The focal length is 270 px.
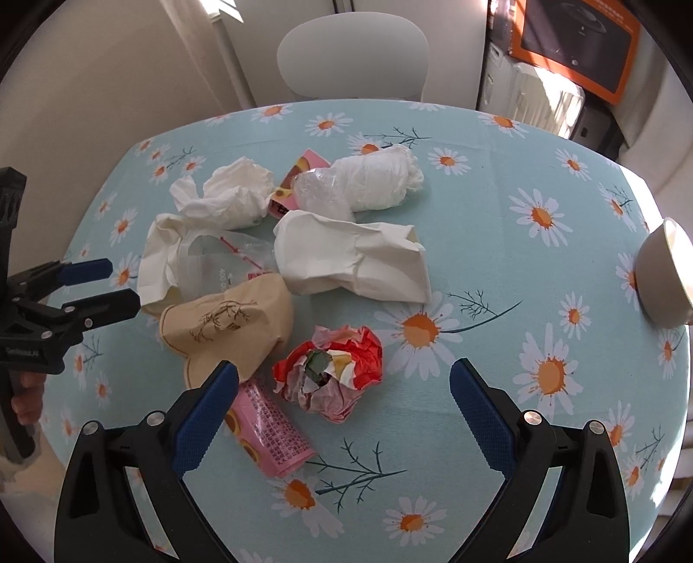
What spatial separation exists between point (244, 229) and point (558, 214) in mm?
290

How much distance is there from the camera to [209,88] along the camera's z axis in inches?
21.92

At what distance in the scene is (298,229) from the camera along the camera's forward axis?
0.485 feet

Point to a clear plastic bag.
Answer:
[216,264]

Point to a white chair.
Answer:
(353, 56)

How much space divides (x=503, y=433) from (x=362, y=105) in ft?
1.13

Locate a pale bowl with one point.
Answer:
[662, 282]

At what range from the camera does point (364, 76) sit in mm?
530

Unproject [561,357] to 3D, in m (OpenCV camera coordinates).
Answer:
(0.158, 0.049, 0.136)

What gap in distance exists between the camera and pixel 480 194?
197 millimetres

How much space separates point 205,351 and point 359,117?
0.28 meters

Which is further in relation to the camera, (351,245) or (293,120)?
(293,120)

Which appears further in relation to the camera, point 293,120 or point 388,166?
point 293,120

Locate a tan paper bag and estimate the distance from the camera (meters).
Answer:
[229,325], 0.131 meters

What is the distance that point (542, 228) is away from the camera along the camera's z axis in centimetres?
17.6

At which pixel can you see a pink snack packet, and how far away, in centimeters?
(272, 431), 12.5 centimeters

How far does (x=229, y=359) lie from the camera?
0.450ft

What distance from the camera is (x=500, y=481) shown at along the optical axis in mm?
114

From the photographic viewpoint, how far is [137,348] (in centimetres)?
19.2

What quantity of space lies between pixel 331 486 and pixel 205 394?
109 millimetres

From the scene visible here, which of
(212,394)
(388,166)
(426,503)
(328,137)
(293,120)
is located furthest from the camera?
(293,120)

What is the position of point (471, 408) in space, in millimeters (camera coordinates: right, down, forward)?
(50, 45, 85)
